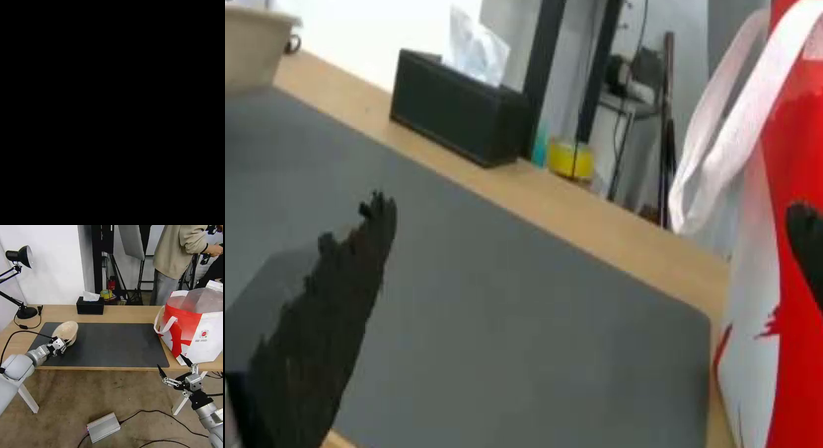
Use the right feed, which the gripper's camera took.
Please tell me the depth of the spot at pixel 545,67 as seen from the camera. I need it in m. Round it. 1.07 meters
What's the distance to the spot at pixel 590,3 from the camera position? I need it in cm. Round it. 135 centimeters
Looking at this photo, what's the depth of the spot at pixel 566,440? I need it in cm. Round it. 37 centimeters
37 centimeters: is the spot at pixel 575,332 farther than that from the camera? yes
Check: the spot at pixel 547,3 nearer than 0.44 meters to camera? no
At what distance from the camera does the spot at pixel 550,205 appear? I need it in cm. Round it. 76 centimeters
